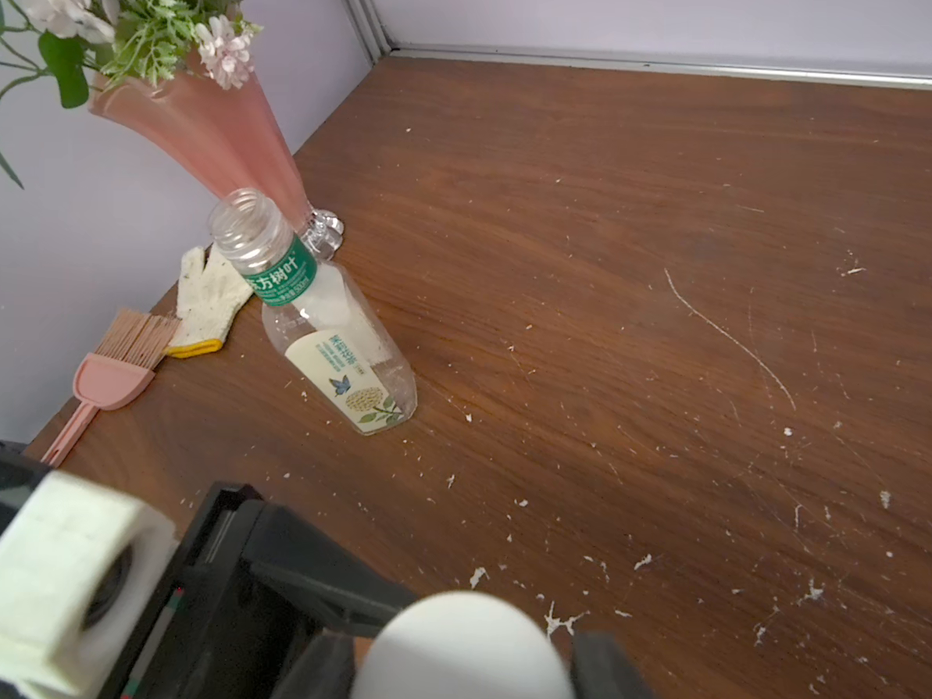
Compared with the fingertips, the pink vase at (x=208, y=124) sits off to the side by 192 mm to the left.
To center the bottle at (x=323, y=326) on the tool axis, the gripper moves 79 mm to the left and 44 mm down.
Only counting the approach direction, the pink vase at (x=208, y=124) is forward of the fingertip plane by 398 mm.
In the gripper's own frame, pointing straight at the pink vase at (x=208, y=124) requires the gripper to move up.
